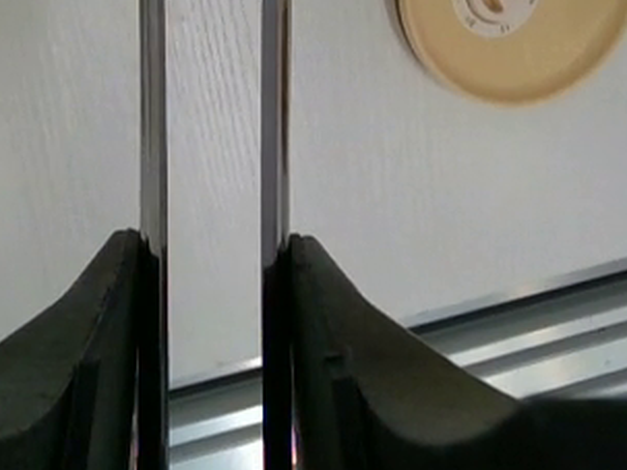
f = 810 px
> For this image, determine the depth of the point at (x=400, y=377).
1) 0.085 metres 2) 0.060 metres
1)
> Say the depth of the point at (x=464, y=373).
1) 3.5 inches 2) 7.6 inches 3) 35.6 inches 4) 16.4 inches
1)
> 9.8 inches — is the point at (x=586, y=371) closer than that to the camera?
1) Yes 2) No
2)
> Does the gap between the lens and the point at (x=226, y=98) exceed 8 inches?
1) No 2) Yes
2)
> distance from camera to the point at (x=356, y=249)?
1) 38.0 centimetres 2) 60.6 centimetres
1)
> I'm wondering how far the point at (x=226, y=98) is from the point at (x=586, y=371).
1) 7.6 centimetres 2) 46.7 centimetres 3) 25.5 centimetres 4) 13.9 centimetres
3)
